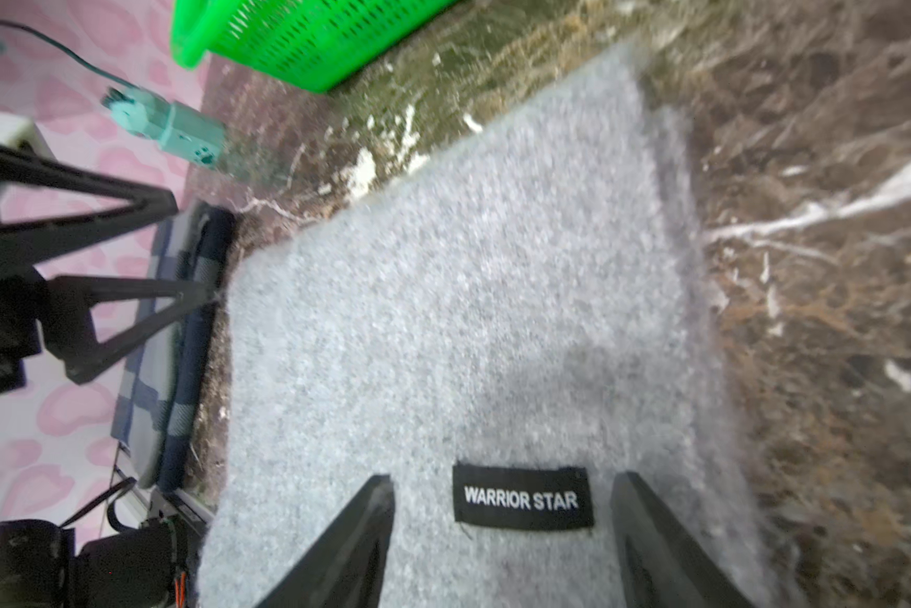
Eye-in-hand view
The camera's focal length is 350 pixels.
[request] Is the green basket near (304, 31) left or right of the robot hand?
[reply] left
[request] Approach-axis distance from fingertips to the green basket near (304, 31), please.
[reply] 230 mm
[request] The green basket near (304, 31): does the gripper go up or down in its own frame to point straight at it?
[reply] up
